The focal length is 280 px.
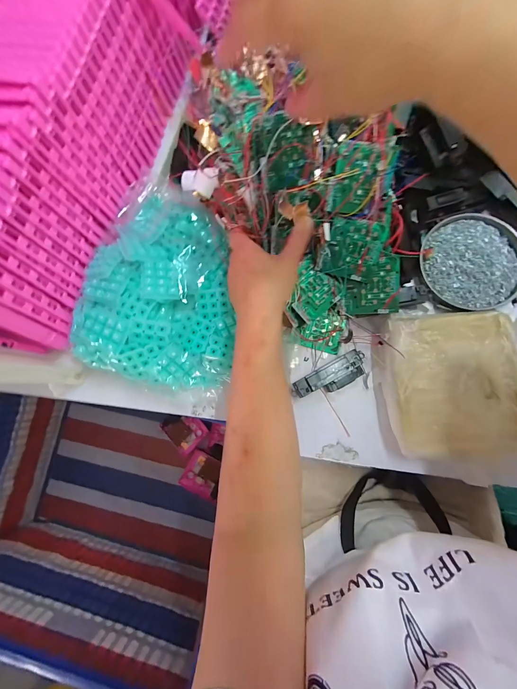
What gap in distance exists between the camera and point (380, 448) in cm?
38.4

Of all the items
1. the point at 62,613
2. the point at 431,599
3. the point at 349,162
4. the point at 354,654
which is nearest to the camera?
the point at 354,654

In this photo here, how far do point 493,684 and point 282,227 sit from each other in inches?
15.91

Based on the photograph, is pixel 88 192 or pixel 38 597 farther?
pixel 38 597

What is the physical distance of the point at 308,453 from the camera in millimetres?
397

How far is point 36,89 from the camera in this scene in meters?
0.285

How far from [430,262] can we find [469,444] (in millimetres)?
242

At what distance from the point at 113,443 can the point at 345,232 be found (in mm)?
1107

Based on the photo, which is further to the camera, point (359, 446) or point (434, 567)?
point (359, 446)

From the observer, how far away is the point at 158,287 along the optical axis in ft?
1.218

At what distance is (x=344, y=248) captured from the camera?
0.370 metres

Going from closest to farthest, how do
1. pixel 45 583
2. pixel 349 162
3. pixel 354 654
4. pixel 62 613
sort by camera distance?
pixel 354 654 < pixel 349 162 < pixel 62 613 < pixel 45 583

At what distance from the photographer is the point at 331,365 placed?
374 mm

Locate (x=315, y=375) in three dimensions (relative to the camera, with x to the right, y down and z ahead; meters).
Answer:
(0.074, 0.041, 0.374)

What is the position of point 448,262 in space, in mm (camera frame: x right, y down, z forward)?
(260, -112, 389)

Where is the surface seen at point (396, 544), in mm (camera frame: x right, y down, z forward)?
(129, 187, 265)

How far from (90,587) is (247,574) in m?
0.961

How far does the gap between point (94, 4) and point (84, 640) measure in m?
1.199

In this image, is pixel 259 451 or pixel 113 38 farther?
pixel 113 38

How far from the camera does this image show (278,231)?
1.142ft

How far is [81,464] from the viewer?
1.119 m

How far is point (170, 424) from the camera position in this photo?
1060mm

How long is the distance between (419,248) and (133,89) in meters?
0.446
